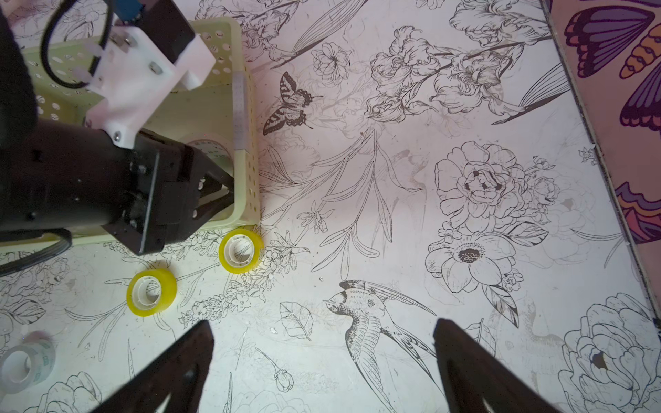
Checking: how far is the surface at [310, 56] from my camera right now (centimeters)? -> 32.7
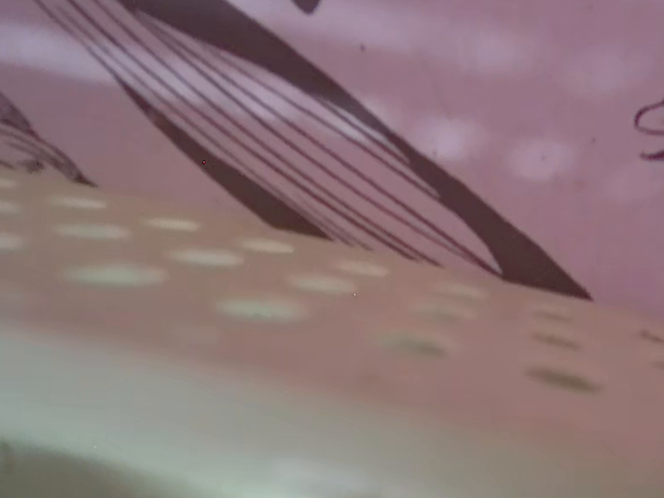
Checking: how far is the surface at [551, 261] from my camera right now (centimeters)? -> 10.1
